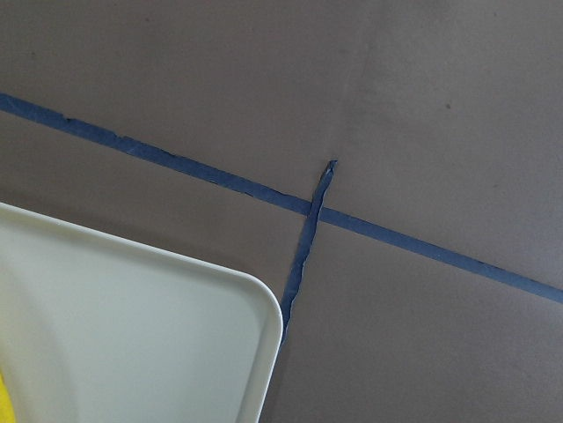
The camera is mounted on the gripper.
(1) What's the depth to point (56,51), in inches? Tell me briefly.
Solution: Along the camera's viewing axis, point (56,51) is 9.8 inches out.
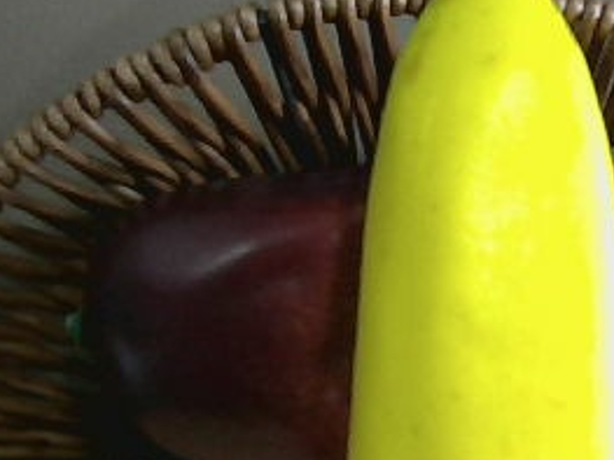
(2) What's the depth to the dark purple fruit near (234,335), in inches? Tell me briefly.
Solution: Along the camera's viewing axis, the dark purple fruit near (234,335) is 7.2 inches out.
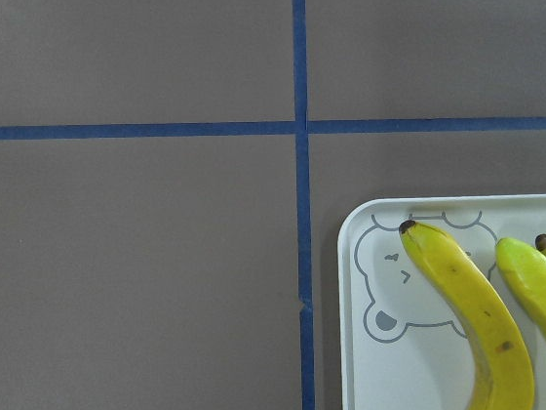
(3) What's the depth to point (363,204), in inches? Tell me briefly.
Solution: Along the camera's viewing axis, point (363,204) is 13.4 inches out.
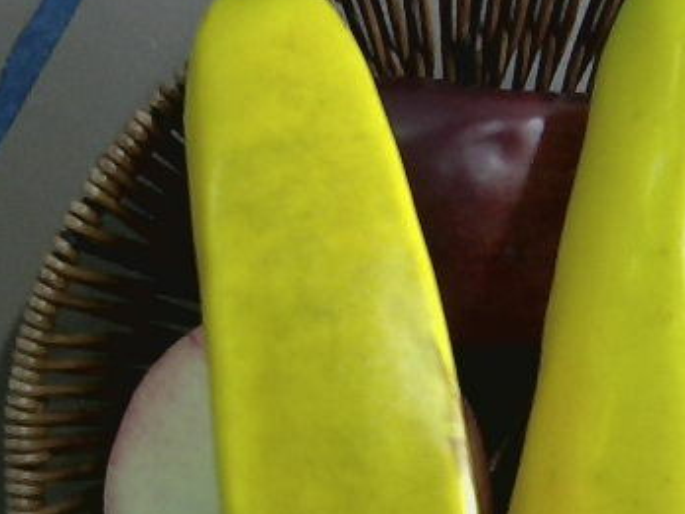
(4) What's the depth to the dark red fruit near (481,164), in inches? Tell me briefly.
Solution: Along the camera's viewing axis, the dark red fruit near (481,164) is 7.1 inches out.
